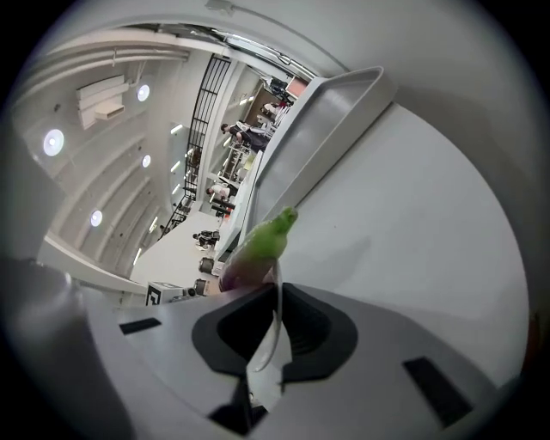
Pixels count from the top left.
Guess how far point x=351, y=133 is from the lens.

Estimated at 116 mm.

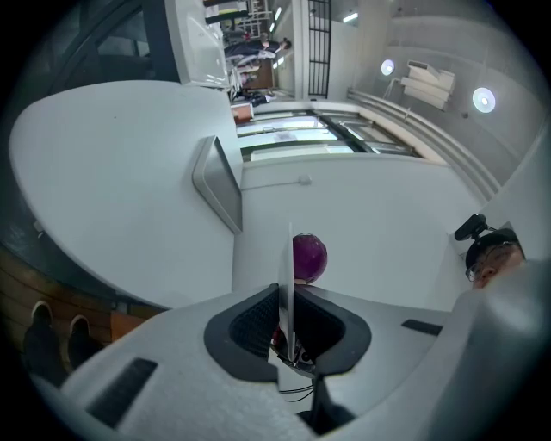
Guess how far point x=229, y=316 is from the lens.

Estimated at 57 mm.

